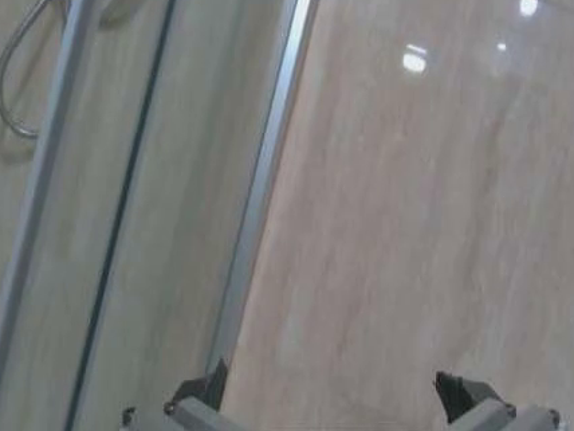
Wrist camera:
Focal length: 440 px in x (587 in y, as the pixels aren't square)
point (338,398) further than 300 millimetres from cam
yes
What's the distance from my viewpoint to point (260,399)? [millimeters]
707 millimetres
How far from the camera would you say point (291,364) is? [millimeters]
702 millimetres
At what distance from the camera does point (400,418) appear? [millimeters]
667 millimetres
Give me the depth of point (301,316). [millimeters]
707 millimetres
